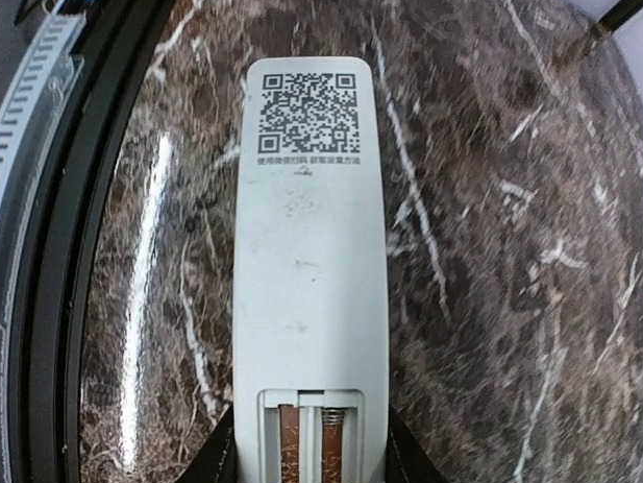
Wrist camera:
Find the depth of the point at (260,178). ~8.4 centimeters
depth from camera for the point at (226,95) ~24.0 centimeters
Of the two, the point at (396,95) and the point at (190,324), which one is farther back? the point at (396,95)
Between the point at (325,418) and the point at (79,67), which is nearer the lens? the point at (325,418)
Not the pixel distance, the real one: how far is the point at (114,296) from the point at (325,418)? ~17.4 centimeters
